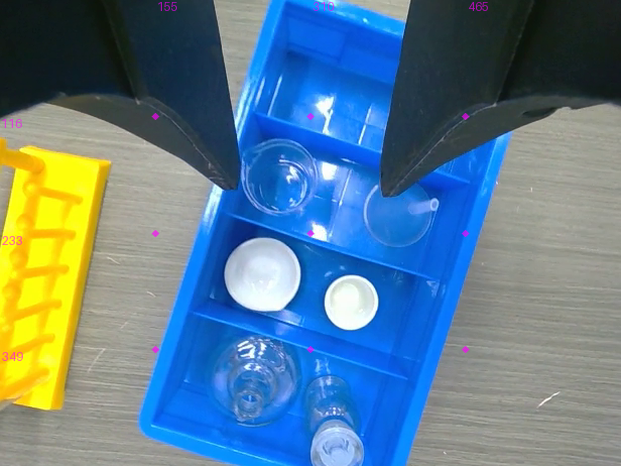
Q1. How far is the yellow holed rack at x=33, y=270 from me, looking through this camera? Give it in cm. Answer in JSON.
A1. {"value_cm": 30.4}

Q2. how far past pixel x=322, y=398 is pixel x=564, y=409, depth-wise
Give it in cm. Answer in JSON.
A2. {"value_cm": 5.1}

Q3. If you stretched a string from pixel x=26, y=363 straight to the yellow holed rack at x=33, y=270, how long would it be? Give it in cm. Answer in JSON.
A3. {"value_cm": 10.4}

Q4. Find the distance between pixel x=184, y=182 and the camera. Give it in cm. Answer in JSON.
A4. {"value_cm": 36.8}

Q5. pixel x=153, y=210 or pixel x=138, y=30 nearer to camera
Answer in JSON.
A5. {"value": "pixel x=138, y=30"}

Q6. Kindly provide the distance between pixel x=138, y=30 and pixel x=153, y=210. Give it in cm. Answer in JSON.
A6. {"value_cm": 32.9}

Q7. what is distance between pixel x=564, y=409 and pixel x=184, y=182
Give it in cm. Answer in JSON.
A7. {"value_cm": 42.6}

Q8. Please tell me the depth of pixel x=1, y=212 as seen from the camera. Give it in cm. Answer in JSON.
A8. {"value_cm": 36.2}

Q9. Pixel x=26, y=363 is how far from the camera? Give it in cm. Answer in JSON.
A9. {"value_cm": 34.6}

